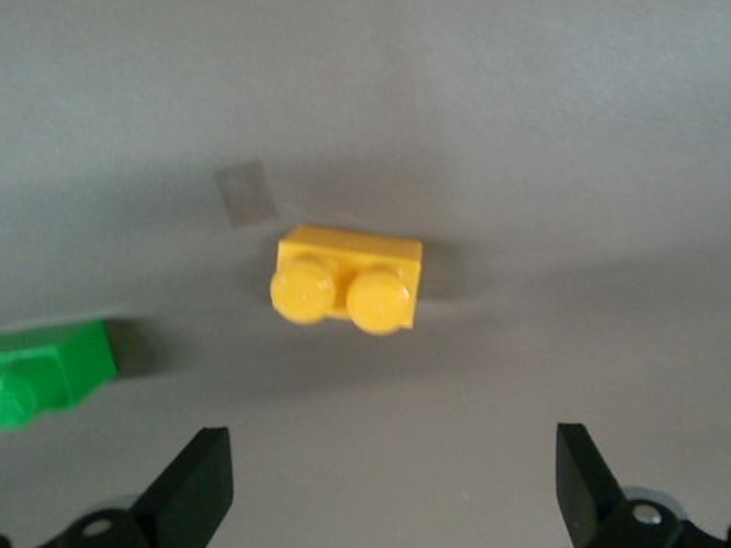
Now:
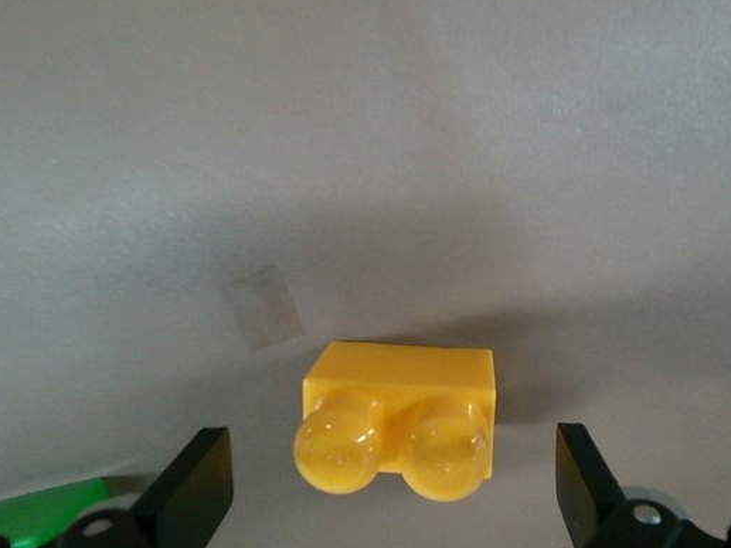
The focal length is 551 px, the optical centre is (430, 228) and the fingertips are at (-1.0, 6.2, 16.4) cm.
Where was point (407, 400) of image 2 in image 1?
[355, 265]
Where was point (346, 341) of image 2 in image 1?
[311, 224]
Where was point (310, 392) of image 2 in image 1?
[283, 252]
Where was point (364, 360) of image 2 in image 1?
[325, 236]
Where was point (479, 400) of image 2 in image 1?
[407, 267]
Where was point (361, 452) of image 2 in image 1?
[320, 294]
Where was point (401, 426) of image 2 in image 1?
[350, 281]
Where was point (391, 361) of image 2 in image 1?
[345, 239]
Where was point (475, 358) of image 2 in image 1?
[408, 244]
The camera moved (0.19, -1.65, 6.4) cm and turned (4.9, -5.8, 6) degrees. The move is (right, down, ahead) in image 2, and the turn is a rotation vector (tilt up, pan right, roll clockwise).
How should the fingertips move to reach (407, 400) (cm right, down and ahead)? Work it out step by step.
In image 1: (355, 265)
Lens distortion: small
Corrected for the turn = (355, 265) rotated by (-4.9, 5.8, -6) degrees = (417, 317)
Shift in y = 317 - 400 = -83 px
Pixels from centre = 317 - 228 = 89 px
Depth = (focal length * move down - pixels from centre * move ahead) / shift = (551 * (-1.65) - 89 * 6.4) / (-83) = (-909.15 - 569.6) / (-83) = -1478.75 / (-83) = 17.8 cm
Right of the camera = (x - centre x) * depth / focal length = (407 - 430) * 17.8 / 551 = -0.7 cm
Down from the camera = (y - centre y) * depth / focal length = (400 - 228) * 17.8 / 551 = 5.6 cm
Offset = (right, down, depth) - fingertips = (-0.7, 5.6, 17.8) - (-1.0, 6.2, 16.4) = (0.3, -0.6, 1.4) cm
If I closed now, would that point be between the fingertips? maybe
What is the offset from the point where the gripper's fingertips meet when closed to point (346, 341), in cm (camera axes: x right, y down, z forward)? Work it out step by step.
In image 1: (311, 224)
Lens distortion: small
Corrected for the turn = (311, 224) rotated by (-4.9, 5.8, -6) degrees = (371, 280)
Shift in y = 280 - 341 = -61 px
Pixels from centre = 280 - 228 = 52 px
Depth = (focal length * move down - pixels from centre * move ahead) / shift = (551 * (-1.65) - 52 * 6.4) / (-61) = (-909.15 - 332.8) / (-61) = -1241.95 / (-61) = 20.4 cm
Right of the camera = (x - centre x) * depth / focal length = (346 - 430) * 20.4 / 551 = -3.1 cm
Down from the camera = (y - centre y) * depth / focal length = (341 - 228) * 20.4 / 551 = 4.2 cm
Offset = (right, down, depth) - fingertips = (-3.1, 4.2, 20.4) - (-1.0, 6.2, 16.4) = (-2.1, -2.0, 4.0) cm
If I closed now, would that point be between the fingertips? no
